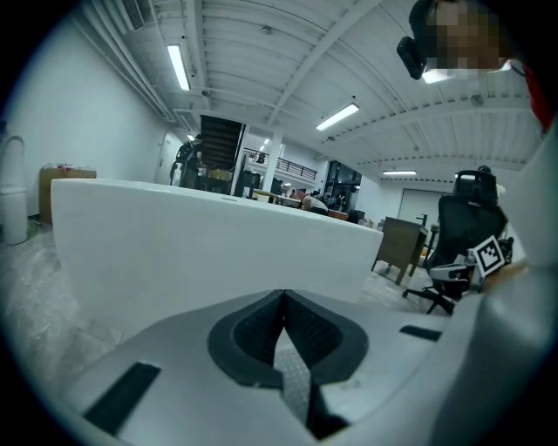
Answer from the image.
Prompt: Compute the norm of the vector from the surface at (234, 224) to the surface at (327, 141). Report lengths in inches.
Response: approximately 175.8 in

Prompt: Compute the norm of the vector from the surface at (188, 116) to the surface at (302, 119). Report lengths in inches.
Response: approximately 133.5 in

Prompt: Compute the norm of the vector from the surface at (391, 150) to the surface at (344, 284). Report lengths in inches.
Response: approximately 172.7 in

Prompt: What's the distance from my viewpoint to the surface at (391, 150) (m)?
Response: approximately 2.794 m

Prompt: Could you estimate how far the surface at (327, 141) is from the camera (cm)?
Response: approximately 359.8 cm

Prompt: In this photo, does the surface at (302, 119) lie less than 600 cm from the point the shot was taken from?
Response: yes

